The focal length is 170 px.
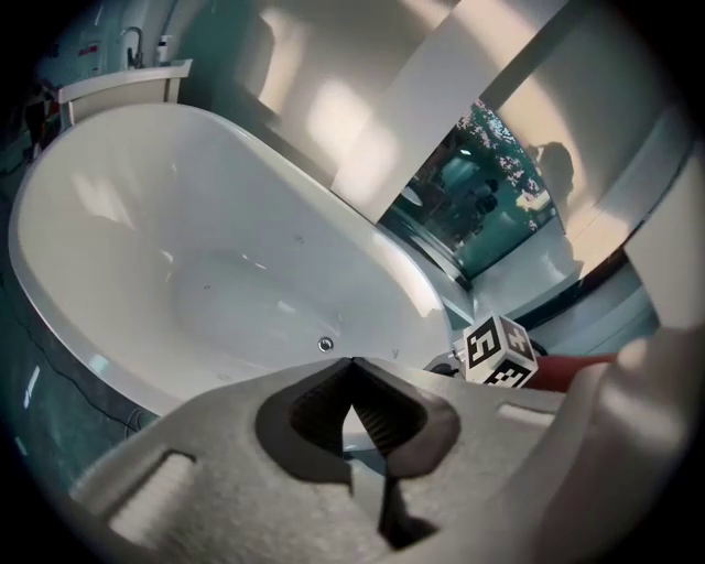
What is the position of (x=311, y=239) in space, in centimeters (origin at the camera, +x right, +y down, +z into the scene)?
(-16.3, -15.3, 61.3)

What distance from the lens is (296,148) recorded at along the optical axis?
22.12 inches

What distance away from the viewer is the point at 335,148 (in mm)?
542

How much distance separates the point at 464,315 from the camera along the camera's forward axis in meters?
0.784

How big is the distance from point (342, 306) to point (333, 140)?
70.6cm

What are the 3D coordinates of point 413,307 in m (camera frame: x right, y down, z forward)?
(0.228, 0.108, 0.609)

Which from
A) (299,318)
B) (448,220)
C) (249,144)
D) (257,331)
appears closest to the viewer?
(249,144)

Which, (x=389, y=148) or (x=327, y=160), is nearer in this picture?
(x=389, y=148)

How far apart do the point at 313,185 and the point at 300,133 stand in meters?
0.285

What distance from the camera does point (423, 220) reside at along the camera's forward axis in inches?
34.33

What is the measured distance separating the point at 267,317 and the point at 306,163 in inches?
26.17

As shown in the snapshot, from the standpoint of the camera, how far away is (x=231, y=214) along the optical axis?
0.543 m

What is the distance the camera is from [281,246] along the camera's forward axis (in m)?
0.633

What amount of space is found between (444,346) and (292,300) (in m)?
0.633

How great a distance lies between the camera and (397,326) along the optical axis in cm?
62.0

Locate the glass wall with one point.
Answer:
(485, 208)

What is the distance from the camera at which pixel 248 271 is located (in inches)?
26.19

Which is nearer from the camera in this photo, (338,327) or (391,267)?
(391,267)
